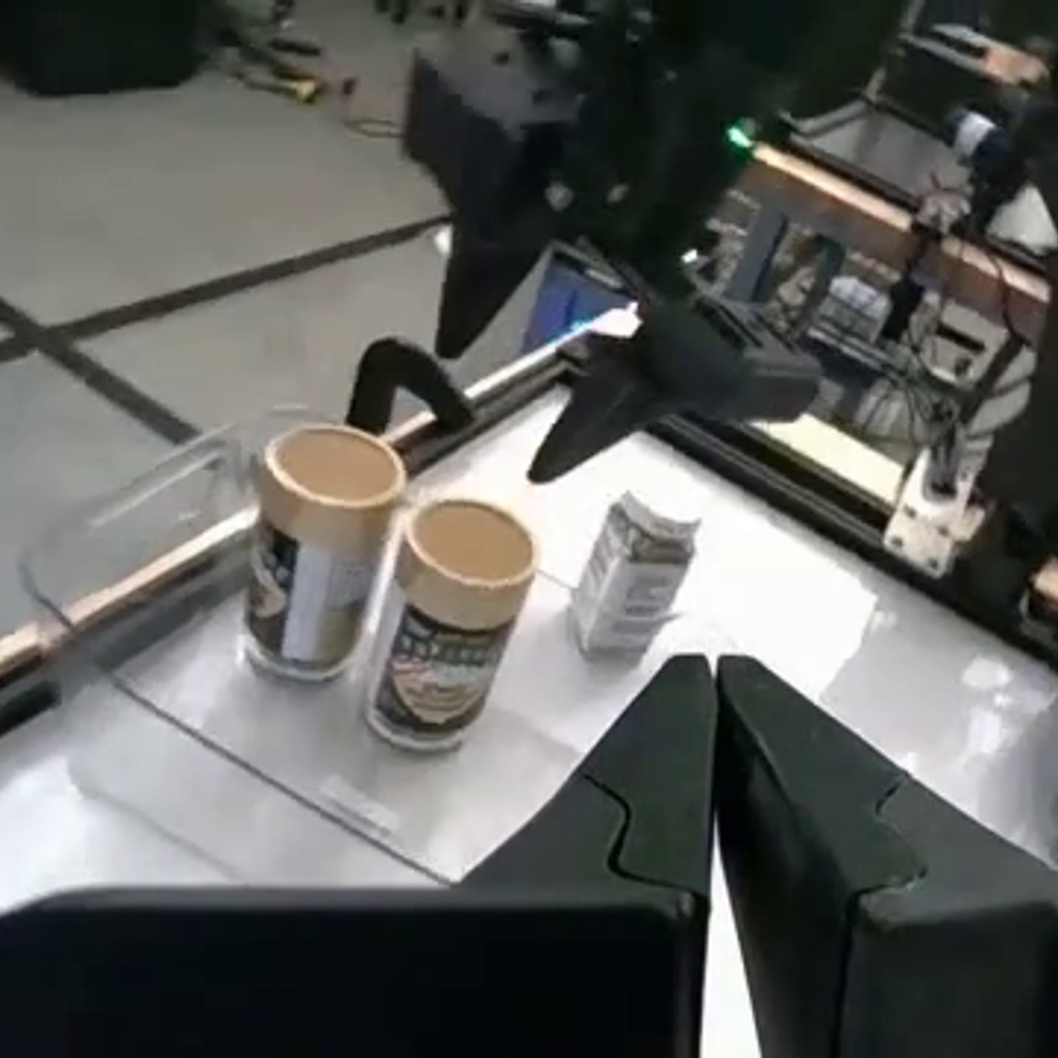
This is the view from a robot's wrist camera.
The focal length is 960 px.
> I'm trying to tell which is farther from the camera, the bin or the white-lidded jar.
Measured from the camera, the farther of the bin and the white-lidded jar is the white-lidded jar.
> will need to grip the white-lidded jar, how wide is it
I need it in inches.
The white-lidded jar measures 2.0 inches across.
